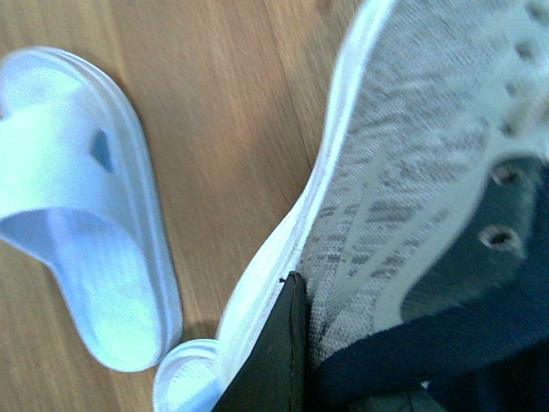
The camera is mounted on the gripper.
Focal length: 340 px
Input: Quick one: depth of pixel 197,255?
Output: That's 0.225 m.
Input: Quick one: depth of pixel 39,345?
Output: That's 0.294 m.
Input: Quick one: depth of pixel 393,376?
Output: That's 0.061 m.
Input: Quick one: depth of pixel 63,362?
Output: That's 0.287 m.
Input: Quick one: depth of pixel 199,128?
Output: That's 0.212 m.
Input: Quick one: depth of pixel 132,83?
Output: That's 0.222 m.
